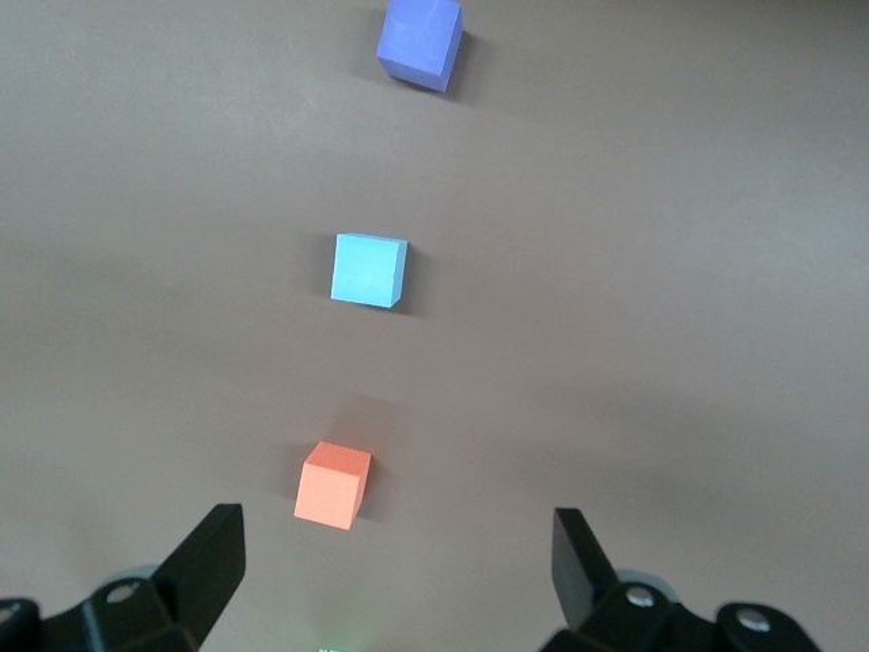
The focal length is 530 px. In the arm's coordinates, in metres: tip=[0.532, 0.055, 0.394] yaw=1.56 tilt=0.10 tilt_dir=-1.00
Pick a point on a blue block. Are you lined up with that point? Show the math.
Blue block: pixel (370, 261)
Spot straight below the gripper: (455, 320)
Offset right in the picture ≈ -0.075 m
Offset up in the picture ≈ 0.066 m
Picture right, in the arm's axes = (cos(yaw), sin(yaw)) = (cos(1.56), sin(1.56)) = (0.011, 1.000)
Picture up, in the arm's axes = (-sin(yaw), cos(yaw)) = (-1.000, 0.011)
Move = offset right × picture right + offset up × picture up = -0.075 × (0.011, 1.000) + 0.066 × (-1.000, 0.011) = (-0.067, -0.074) m
New position = tip + move = (0.532, 0.055) + (-0.067, -0.074) = (0.465, -0.019) m
Distance to move = √((-0.067)² + (-0.074)²) = 0.100 m
Lined up (within 0.02 m)? 0.100 ≥ 0.02, so no
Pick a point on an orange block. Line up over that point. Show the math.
Orange block: pixel (336, 469)
Spot straight below the gripper: (455, 320)
Offset right in the picture ≈ -0.123 m
Offset up in the picture ≈ -0.148 m
Picture right, in the arm's axes = (cos(yaw), sin(yaw)) = (cos(1.56), sin(1.56)) = (0.011, 1.000)
Picture up, in the arm's axes = (-sin(yaw), cos(yaw)) = (-1.000, 0.011)
Move = offset right × picture right + offset up × picture up = -0.123 × (0.011, 1.000) + (-0.148) × (-1.000, 0.011) = (0.147, -0.125) m
New position = tip + move = (0.532, 0.055) + (0.147, -0.125) = (0.679, -0.070) m
Distance to move = √(0.147² + (-0.125)²) = 0.193 m
Lined up already (within 0.02 m)? 0.193 ≥ 0.02, so no
